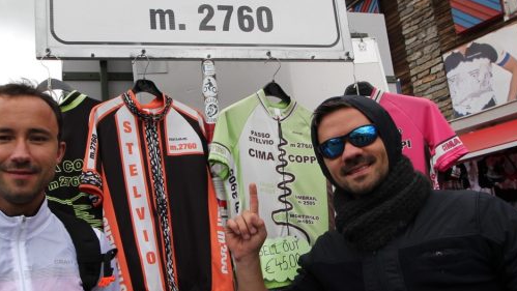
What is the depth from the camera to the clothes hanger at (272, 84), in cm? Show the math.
Opposite edges: (270, 56), (285, 103)
Real span parallel to the image plane ~ 24.6 cm
Apparent span = sqrt((285 - 270)**2 + (103 - 56)**2) = 49 px
Focal length ~ 490 px
Distance from the camera = focal length * real span / apparent span = 490 * 24.6 / 49 = 246.0 cm
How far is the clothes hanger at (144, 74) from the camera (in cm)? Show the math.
Opposite edges: (146, 56), (146, 96)
Real span parallel to the image plane ~ 17.4 cm
Apparent span = 96 - 56 = 40 px
Distance from the camera = focal length * real span / apparent span = 490 * 17.4 / 40 = 213.2 cm
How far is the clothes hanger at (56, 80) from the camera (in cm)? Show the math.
Opposite edges: (38, 61), (61, 101)
Real span parallel to the image plane ~ 20.7 cm
Apparent span = sqrt((61 - 38)**2 + (101 - 61)**2) = 46 px
Distance from the camera = focal length * real span / apparent span = 490 * 20.7 / 46 = 220.5 cm
